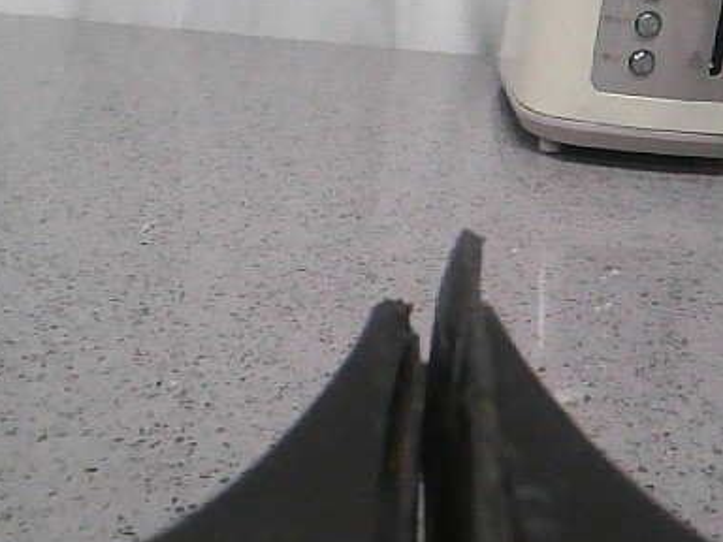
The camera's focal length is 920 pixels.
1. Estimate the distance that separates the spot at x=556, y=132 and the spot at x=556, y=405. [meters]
0.430 meters
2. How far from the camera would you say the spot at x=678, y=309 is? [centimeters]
35.6 centimeters
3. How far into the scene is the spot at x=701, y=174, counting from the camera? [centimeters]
50.7 centimeters
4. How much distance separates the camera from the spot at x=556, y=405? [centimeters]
9.0 centimeters
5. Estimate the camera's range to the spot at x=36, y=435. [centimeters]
27.4 centimeters
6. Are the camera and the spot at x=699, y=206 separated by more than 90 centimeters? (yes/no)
no
